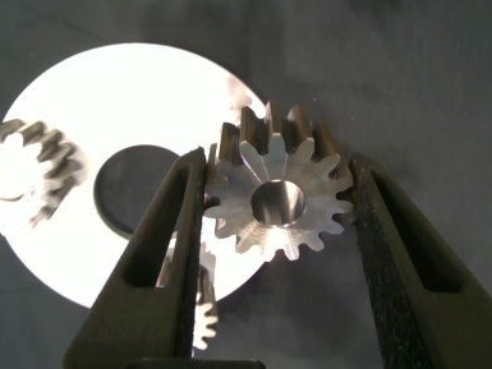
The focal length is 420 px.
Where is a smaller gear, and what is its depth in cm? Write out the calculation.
Position in the image: (277, 197)
Endpoints: (207, 179), (350, 185)
Apparent span = sqrt((350 - 207)^2 + (185 - 179)^2) = 143 px
Real span: about 3.8 cm
Depth = focal length * real span / apparent span = 420 * 3.8 / 143 = 11.2 cm
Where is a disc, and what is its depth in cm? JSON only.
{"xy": [69, 100], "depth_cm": 17.6}
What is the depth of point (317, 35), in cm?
18.6
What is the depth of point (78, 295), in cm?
21.1
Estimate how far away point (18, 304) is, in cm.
21.4
